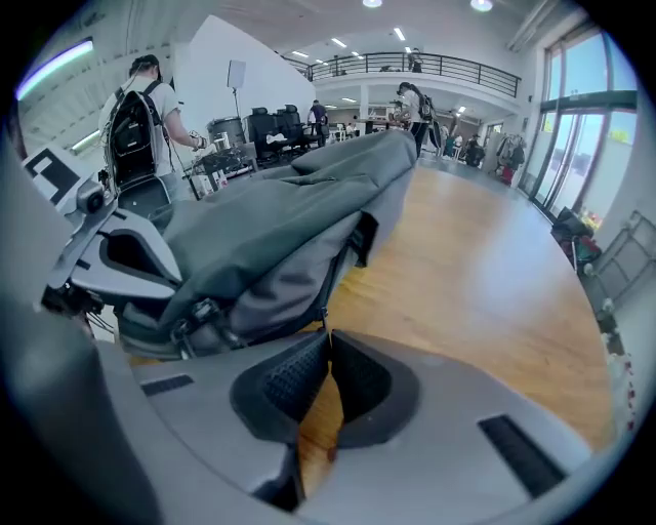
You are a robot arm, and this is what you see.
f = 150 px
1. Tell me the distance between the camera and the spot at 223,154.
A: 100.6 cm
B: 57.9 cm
A: 100.6 cm
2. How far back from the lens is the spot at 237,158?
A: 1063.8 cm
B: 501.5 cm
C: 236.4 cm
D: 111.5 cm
D: 111.5 cm
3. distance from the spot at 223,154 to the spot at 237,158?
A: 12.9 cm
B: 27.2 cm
A: 12.9 cm
